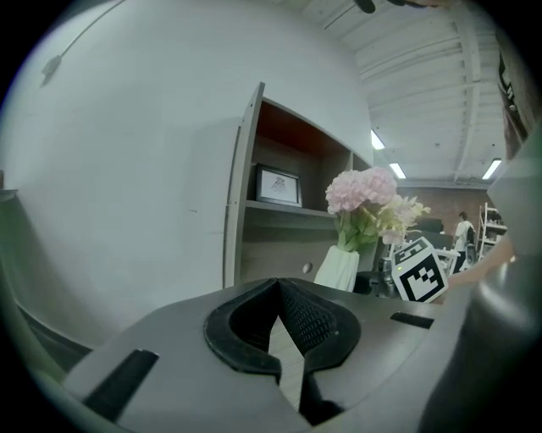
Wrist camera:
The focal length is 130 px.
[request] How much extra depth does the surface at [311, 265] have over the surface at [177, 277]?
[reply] 0.202 meters
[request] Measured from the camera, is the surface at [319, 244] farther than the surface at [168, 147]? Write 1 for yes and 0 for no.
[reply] 1
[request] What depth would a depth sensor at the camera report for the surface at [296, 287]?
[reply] 0.094 meters
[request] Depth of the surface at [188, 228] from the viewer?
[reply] 0.296 meters
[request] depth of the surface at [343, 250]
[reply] 0.176 meters
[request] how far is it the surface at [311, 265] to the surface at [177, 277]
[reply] 0.468 meters
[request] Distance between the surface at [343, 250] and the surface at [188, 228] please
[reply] 0.347 meters
